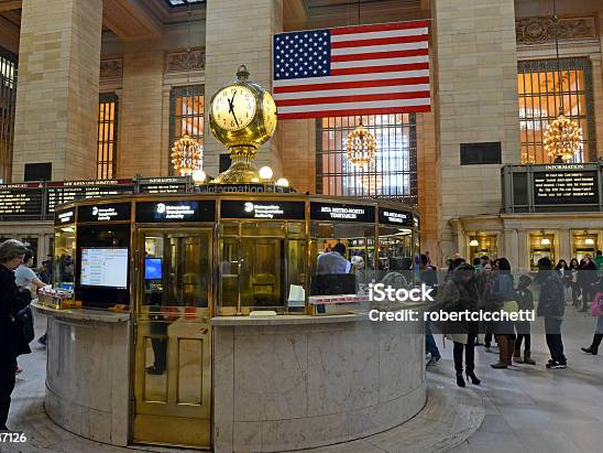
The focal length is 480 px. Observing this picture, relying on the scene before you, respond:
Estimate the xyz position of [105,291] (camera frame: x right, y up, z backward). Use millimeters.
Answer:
(-1747, -577, -4234)

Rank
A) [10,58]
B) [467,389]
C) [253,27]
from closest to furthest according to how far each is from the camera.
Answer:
[467,389], [253,27], [10,58]

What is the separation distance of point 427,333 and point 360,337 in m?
3.60

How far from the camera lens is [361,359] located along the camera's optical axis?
14.1 feet

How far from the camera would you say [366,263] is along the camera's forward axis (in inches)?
178

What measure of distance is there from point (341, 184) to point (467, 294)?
19.8m

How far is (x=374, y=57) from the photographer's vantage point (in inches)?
464

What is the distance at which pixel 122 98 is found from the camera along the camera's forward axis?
2604 cm

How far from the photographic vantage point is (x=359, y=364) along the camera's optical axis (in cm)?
427

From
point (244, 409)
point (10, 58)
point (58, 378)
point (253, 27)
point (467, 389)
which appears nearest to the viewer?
point (244, 409)

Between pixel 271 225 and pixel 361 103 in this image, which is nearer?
pixel 271 225

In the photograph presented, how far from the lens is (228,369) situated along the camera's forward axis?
390 cm

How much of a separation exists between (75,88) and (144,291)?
663 inches

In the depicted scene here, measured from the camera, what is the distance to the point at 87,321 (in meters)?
4.27

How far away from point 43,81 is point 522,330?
60.3 ft

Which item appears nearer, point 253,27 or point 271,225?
point 271,225

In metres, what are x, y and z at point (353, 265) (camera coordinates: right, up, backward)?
(0.49, -0.36, -4.49)

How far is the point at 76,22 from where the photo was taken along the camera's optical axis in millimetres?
18210

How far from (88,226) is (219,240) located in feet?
4.44

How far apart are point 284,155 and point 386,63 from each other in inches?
552

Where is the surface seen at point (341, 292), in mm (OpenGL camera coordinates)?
(352, -581, -4216)

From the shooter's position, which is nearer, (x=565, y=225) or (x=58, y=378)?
(x=58, y=378)

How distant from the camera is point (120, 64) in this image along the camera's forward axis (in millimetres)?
26752
